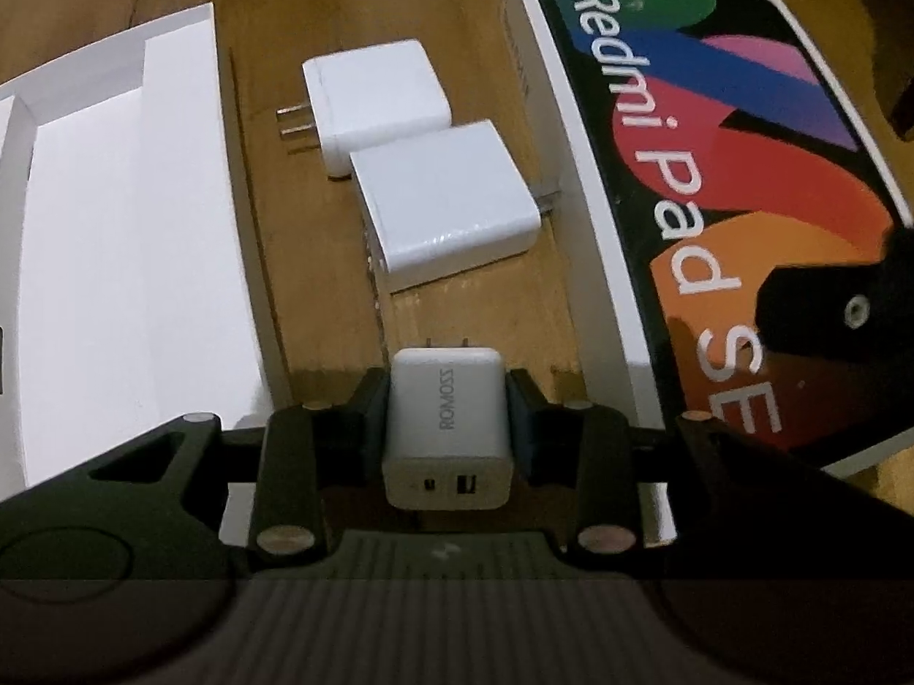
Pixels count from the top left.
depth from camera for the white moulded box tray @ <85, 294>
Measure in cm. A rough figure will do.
About 19 cm from the camera.
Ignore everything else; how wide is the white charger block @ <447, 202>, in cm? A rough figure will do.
I'd estimate 6 cm.
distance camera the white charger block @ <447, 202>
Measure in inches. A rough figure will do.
It's roughly 7 in from the lens.
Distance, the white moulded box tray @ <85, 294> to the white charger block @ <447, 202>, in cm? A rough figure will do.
Straight line: 15 cm.
